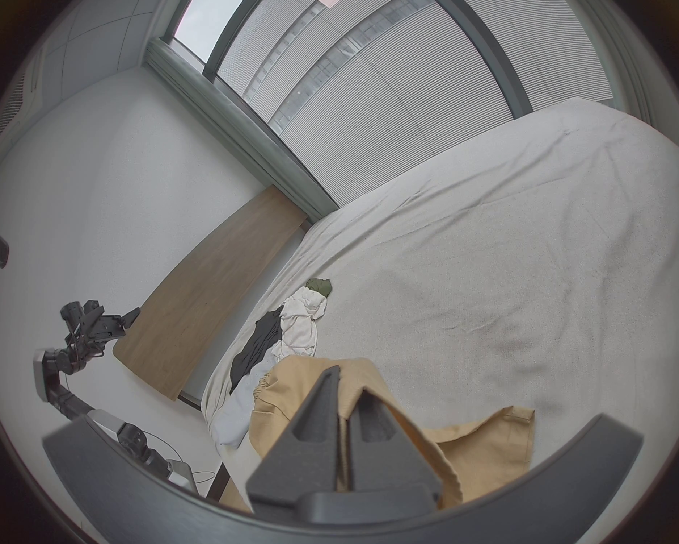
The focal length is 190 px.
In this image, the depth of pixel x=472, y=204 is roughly 39.0 cm.
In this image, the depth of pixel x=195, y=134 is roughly 103.1 cm.
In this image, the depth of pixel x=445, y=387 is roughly 20.1 cm.
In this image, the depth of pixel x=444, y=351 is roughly 23.7 cm.
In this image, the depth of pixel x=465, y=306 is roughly 25.7 cm.
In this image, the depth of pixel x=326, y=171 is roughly 128.0 cm.
